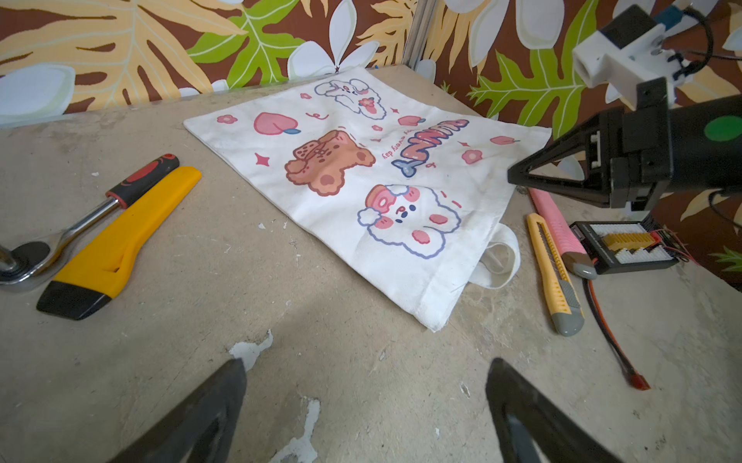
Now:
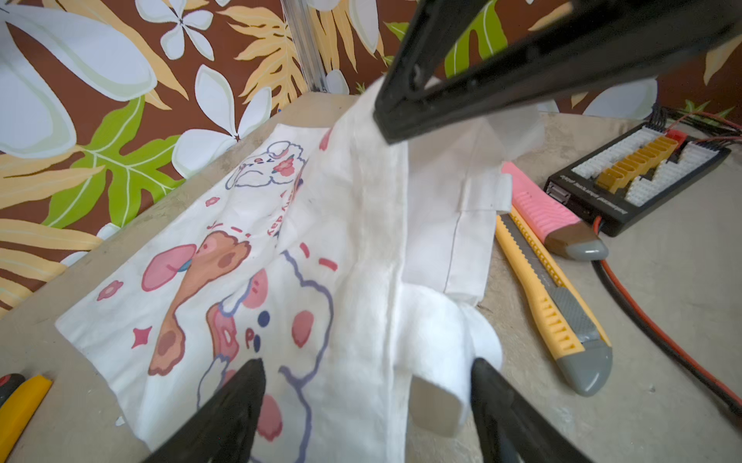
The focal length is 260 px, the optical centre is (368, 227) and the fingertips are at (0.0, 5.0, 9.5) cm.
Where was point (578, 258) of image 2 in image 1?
[577, 273]
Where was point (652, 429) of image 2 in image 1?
[588, 365]
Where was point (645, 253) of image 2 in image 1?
[612, 290]
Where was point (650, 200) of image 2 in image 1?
[628, 263]
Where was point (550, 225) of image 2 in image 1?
[568, 247]
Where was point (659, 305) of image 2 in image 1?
[611, 317]
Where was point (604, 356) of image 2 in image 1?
[579, 321]
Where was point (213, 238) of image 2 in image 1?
[343, 135]
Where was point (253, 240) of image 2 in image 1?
[373, 153]
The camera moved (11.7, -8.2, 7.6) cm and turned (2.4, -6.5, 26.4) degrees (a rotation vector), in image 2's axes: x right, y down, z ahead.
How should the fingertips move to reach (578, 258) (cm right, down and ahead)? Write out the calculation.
In image 1: (577, 273)
Lens distortion: small
Without the rotation = (577, 273) rotated by (-2.4, 6.5, -26.4) degrees = (631, 174)
Parallax in y = 174 - 258 = -84 px
Pixels from centre = 174 - 227 = -53 px
Depth = (focal length * move down - pixels from centre * move ahead) / parallax = (260 * (-8.2) - (-53) * 7.6) / (-84) = (-2132 - (-402.8)) / (-84) = -1729.2 / (-84) = 20.6 cm
Right of the camera ≈ 16.7 cm
Down from the camera ≈ 2.3 cm
From the fingertips = (right, down, depth) - fingertips = (16.7, 2.3, 20.6) - (0.0, 5.0, 9.5) = (16.7, -2.7, 11.1) cm
Between the fingers? no
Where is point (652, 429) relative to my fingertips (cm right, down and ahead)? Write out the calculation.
In image 1: (588, 365)
Lens distortion: small
Without the rotation = (588, 365) rotated by (-2.4, 6.5, -26.4) degrees = (697, 260)
Parallax in y = 260 - 429 = -169 px
Pixels from centre = 260 - 227 = 33 px
Depth = (focal length * move down - pixels from centre * move ahead) / parallax = (260 * (-8.2) - 33 * 7.6) / (-169) = (-2132 - 250.8) / (-169) = -2382.8 / (-169) = 14.1 cm
Right of the camera ≈ 15.5 cm
Down from the camera ≈ 10.3 cm
From the fingertips = (right, down, depth) - fingertips = (15.5, 10.3, 14.1) - (0.0, 5.0, 9.5) = (15.5, 5.3, 4.6) cm
Between the fingers? no
